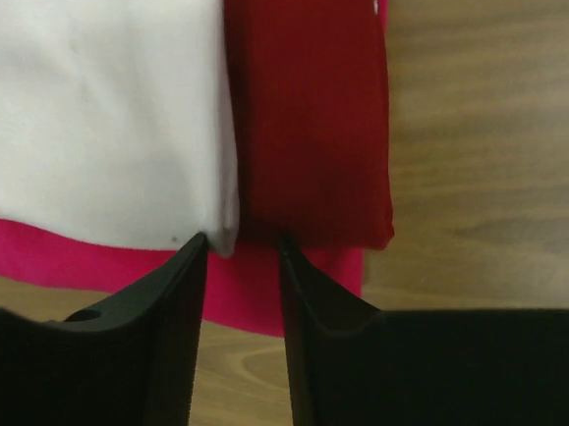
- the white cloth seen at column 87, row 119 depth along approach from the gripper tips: 60 mm
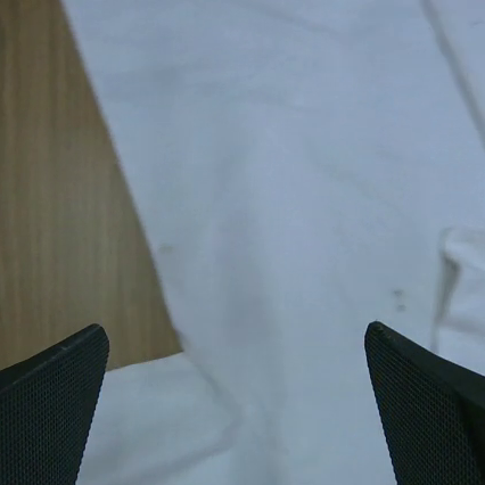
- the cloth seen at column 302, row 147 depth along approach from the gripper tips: 215 mm
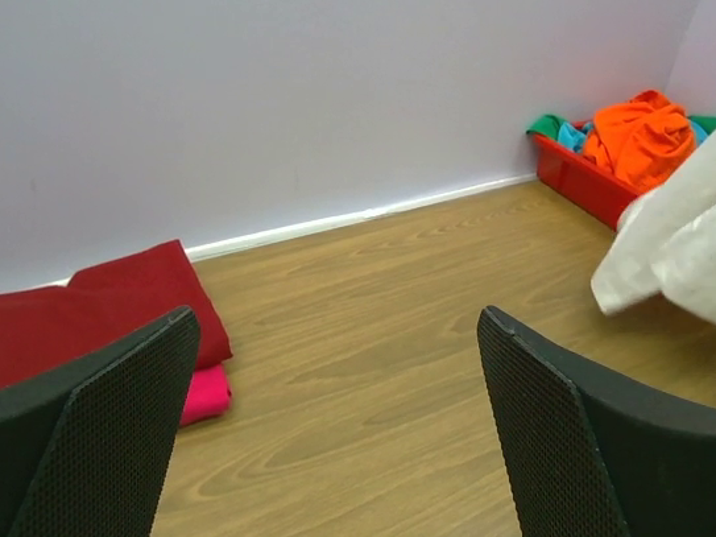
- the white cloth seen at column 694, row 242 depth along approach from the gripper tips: 210 mm
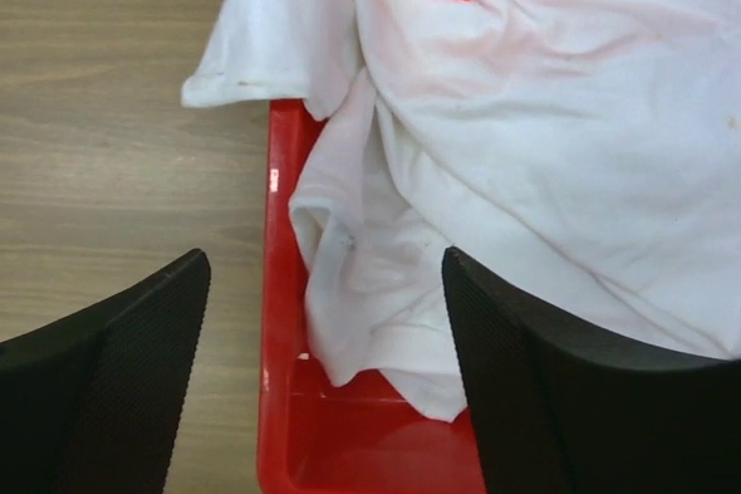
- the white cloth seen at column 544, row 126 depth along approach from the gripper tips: 85 mm
